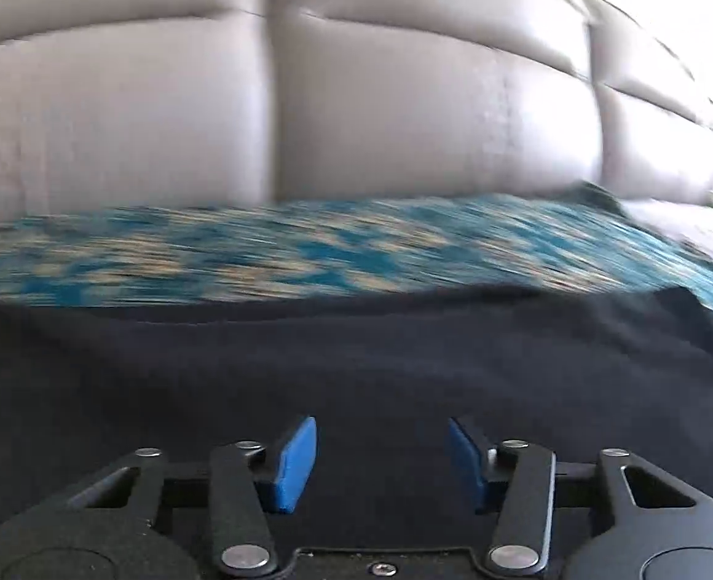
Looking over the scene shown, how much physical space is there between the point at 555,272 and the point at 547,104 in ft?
1.469

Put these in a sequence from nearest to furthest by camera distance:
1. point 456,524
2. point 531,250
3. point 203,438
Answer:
point 456,524, point 203,438, point 531,250

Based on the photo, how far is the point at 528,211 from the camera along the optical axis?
570mm

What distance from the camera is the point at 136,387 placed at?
0.214 m

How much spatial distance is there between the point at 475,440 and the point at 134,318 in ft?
0.744

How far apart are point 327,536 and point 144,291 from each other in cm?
21.7

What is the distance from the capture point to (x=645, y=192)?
895 millimetres

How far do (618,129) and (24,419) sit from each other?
3.436 ft

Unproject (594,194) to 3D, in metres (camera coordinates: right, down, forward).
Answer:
(0.421, -0.176, 0.726)

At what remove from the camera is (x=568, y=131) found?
0.732 m

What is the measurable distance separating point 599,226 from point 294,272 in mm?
463

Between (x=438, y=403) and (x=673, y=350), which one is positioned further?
(x=673, y=350)

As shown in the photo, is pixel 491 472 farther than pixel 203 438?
No

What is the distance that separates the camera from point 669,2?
0.865 m

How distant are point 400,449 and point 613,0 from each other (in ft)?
3.671

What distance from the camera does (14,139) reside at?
372 mm

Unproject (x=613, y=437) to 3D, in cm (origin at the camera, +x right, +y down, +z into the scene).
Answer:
(14.8, 8.4, 22.5)

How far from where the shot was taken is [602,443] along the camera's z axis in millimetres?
219

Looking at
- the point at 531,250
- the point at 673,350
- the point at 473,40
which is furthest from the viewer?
the point at 473,40

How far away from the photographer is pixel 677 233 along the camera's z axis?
73.5 centimetres

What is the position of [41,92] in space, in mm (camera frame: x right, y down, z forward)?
(-345, -218, 377)

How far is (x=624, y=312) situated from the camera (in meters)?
0.339

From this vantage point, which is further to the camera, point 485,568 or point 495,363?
point 495,363
